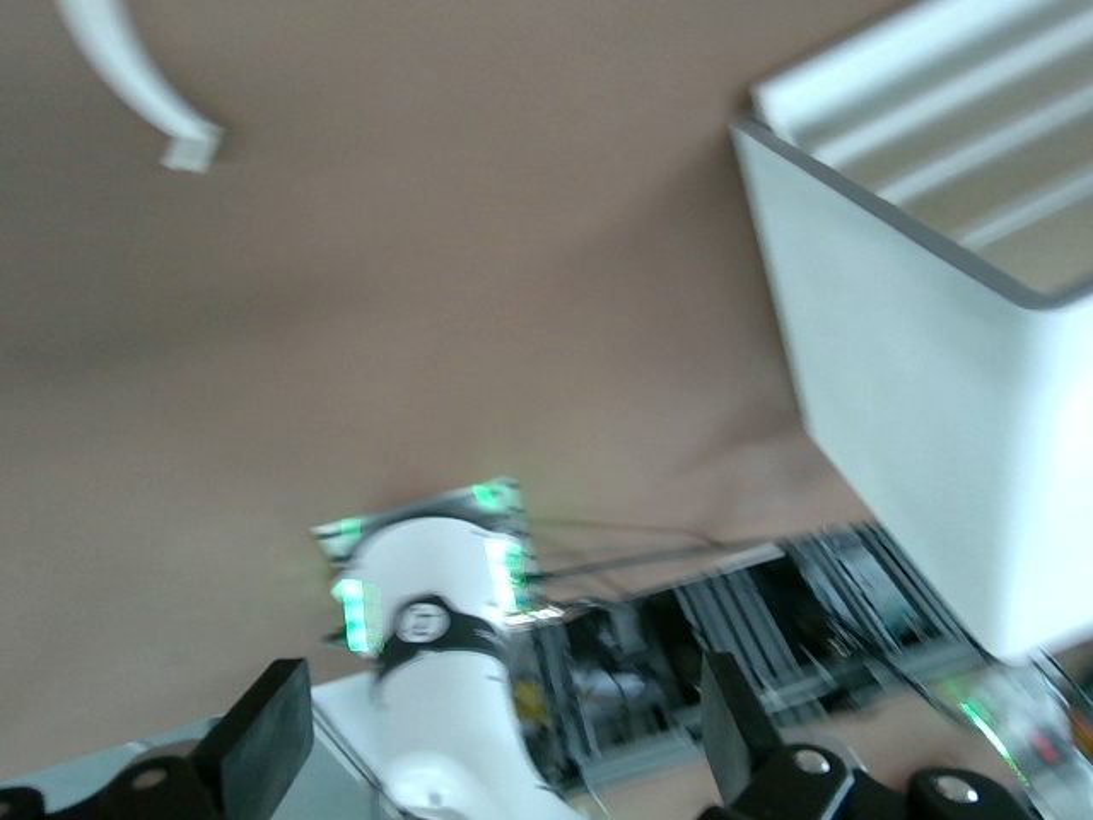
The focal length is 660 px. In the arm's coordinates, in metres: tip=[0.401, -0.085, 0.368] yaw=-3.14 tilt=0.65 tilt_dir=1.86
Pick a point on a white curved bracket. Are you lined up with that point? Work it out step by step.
White curved bracket: at (99, 26)
Going straight down, the gripper lands at: (415, 161)
Offset right in the picture ~ -0.155 m
Offset up in the picture ~ 0.089 m
Picture right, in the arm's axes = (cos(yaw), sin(yaw)) = (cos(-3.14), sin(-3.14)) = (-1.000, -0.002)
Picture up, in the arm's axes = (-sin(yaw), cos(yaw)) = (0.002, -1.000)
Move = offset right * picture right + offset up * picture up = -0.155 * (-1.000, -0.002) + 0.089 * (0.002, -1.000) = (0.155, -0.089) m
Goal = tip + move = (0.401, -0.085) + (0.155, -0.089) = (0.556, -0.174) m
Length of the move = sqrt(0.155**2 + (-0.089)**2) = 0.179 m
Lined up (within 0.02 m)? 0.179 >= 0.02, so no
